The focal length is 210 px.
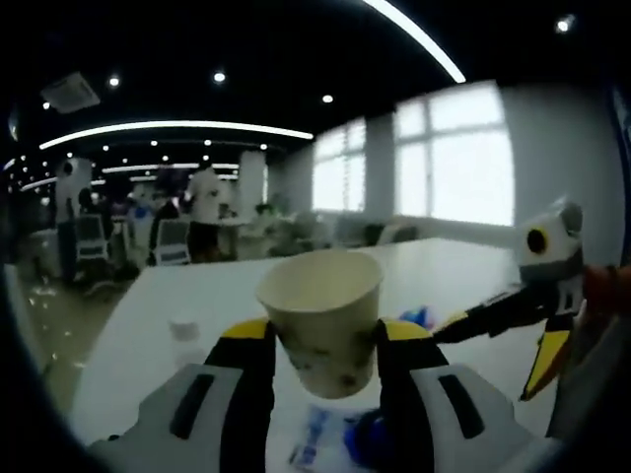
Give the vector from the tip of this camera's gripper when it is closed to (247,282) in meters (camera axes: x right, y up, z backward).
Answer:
(-0.268, -0.131, -0.575)

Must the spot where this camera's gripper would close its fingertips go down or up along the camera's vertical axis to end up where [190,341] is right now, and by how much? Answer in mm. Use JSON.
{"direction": "down", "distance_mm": 49}

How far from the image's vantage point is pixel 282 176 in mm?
6007

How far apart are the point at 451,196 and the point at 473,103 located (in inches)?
48.57

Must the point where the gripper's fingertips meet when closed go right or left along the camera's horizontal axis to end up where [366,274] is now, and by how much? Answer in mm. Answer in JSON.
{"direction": "right", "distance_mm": 23}

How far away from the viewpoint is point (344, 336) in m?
0.081

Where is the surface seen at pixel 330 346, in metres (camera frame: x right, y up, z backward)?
(0.003, -0.050, -0.082)

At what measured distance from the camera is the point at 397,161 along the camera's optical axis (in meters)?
2.781

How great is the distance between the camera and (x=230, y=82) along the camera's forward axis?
7.628ft

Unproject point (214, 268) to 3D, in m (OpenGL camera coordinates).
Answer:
(-0.475, -0.161, -0.813)

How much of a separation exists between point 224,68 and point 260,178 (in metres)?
3.664

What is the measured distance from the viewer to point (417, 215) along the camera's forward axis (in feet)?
8.530

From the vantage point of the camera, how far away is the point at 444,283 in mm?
699

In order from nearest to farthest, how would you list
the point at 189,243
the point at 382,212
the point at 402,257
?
the point at 402,257, the point at 189,243, the point at 382,212

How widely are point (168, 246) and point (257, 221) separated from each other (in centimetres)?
136.2

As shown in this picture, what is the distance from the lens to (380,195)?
3.114 meters

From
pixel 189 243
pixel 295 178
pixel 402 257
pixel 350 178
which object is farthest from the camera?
pixel 295 178

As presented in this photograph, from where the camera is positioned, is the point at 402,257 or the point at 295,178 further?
the point at 295,178

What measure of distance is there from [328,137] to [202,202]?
3.007 m

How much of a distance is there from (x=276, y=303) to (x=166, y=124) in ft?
13.515

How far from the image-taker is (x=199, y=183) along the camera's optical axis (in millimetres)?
2106

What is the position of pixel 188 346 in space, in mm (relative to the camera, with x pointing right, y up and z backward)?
(-124, -105, -141)

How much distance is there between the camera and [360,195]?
11.421 feet

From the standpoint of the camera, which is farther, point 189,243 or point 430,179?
point 430,179

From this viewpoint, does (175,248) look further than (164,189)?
No

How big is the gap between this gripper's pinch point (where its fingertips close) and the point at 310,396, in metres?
0.223

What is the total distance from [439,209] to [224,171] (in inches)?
222.06
